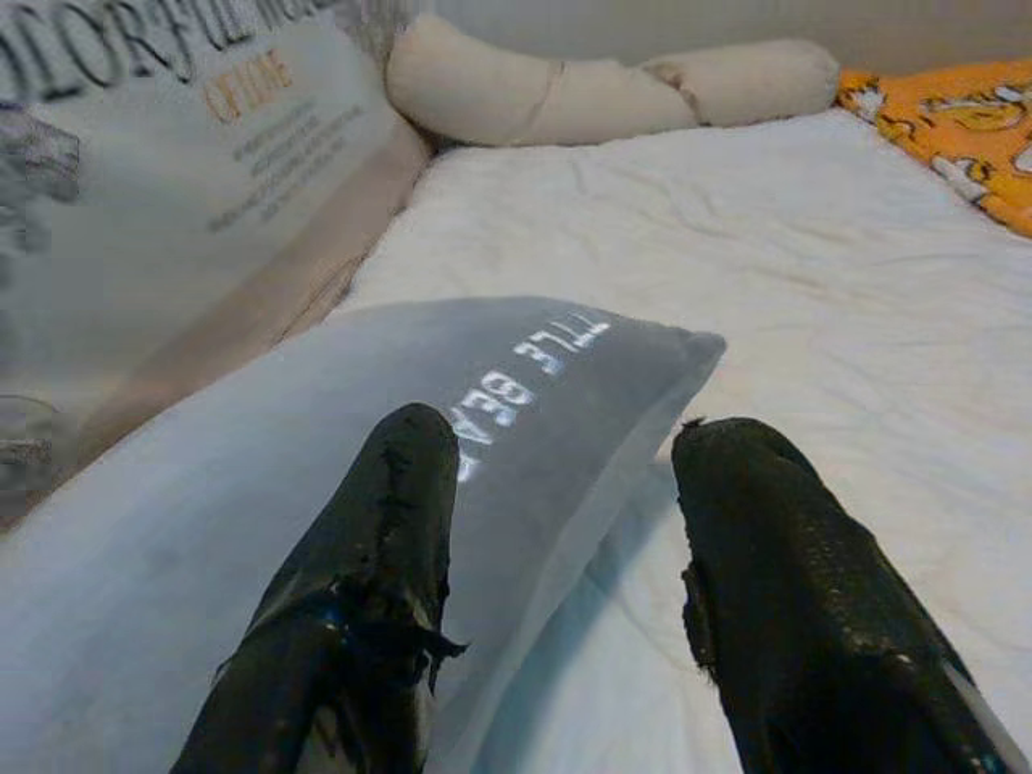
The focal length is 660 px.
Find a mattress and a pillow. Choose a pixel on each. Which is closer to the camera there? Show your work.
Mattress: at (868, 299), depth ≈ 59.9 cm
Pillow: at (776, 79), depth ≈ 102.3 cm
Compare the depths: 59.9 < 102.3
Closer: mattress
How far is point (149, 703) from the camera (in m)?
0.188
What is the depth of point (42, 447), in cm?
40.2
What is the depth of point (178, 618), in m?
0.206
